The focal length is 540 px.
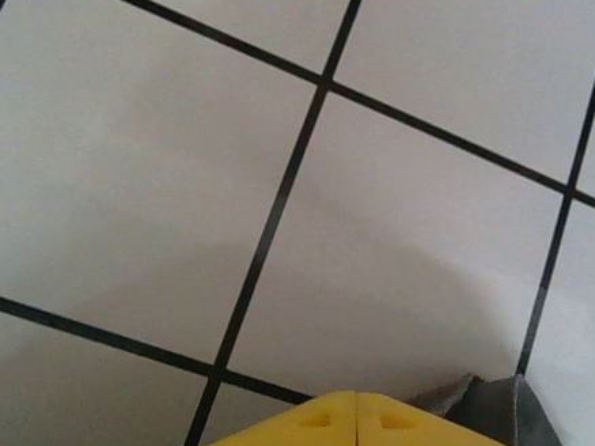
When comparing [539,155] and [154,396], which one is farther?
[539,155]

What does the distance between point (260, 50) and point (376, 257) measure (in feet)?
0.256

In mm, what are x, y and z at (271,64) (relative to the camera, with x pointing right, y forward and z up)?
(-8, 178, 52)

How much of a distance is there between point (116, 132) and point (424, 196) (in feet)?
0.332

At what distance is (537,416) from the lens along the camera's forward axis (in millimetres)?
174

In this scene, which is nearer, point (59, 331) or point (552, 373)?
point (59, 331)

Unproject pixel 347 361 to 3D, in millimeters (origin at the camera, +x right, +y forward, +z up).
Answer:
(16, 172, -44)

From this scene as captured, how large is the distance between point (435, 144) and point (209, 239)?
3.28 inches

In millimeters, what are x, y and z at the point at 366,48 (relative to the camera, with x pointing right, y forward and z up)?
(24, 184, 60)

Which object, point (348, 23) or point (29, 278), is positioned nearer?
point (29, 278)

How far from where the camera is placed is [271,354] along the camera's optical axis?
169 mm

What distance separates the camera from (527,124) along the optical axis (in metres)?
0.192

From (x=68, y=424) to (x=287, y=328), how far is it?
68 mm

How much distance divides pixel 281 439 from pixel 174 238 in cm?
10.4

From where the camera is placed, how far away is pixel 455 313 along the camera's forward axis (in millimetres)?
180

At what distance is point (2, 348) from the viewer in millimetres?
158

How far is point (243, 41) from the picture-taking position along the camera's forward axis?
0.178 m

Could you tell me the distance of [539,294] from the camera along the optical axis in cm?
18.6

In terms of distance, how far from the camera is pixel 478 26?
192 millimetres

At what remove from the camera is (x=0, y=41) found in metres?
0.166

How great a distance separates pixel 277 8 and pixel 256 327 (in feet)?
0.343
